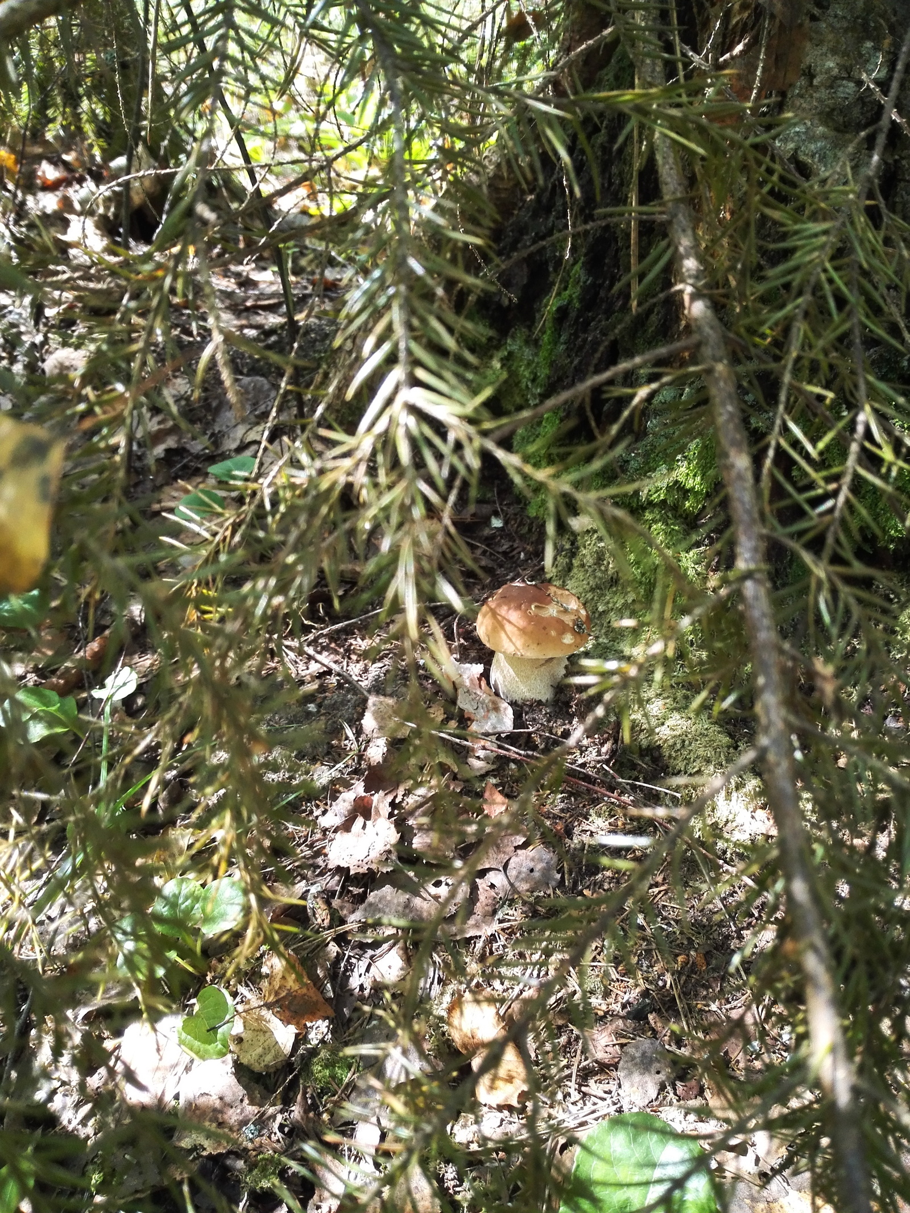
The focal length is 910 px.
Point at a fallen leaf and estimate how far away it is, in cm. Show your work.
Position in the image: (476, 1041)
Edges: (461, 995), (515, 1106)
Size in pixels = √((515 − 461)² + (1106 − 995)²) = 123 px
Real size ≈ 5.6 cm
Depth = focal length × real size ÷ size in pixels = 910 × 5.6 ÷ 123 = 41.4 cm
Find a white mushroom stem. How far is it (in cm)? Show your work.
Position in the image: (525, 677)
Edges: (490, 678), (565, 672)
Size in pixels = √((565 − 490)² + (678 − 672)²) = 75 px
Real size ≈ 4.4 cm
Depth = focal length × real size ÷ size in pixels = 910 × 4.4 ÷ 75 = 53.4 cm
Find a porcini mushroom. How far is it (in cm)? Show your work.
Position in the image: (532, 638)
Edges: (512, 703), (549, 584)
Size in pixels = √((549 − 512)² + (703 − 584)²) = 125 px
Real size ≈ 7.2 cm
Depth = focal length × real size ÷ size in pixels = 910 × 7.2 ÷ 125 = 52.4 cm
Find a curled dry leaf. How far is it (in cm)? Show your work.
Position in the image: (410, 901)
Edges: (351, 915), (467, 891)
Size in pixels = √((467 − 351)² + (915 − 891)²) = 118 px
Real size ≈ 6.0 cm
Depth = focal length × real size ÷ size in pixels = 910 × 6.0 ÷ 118 = 46.3 cm
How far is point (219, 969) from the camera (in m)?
0.430
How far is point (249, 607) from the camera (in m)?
0.233
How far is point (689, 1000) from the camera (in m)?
0.420
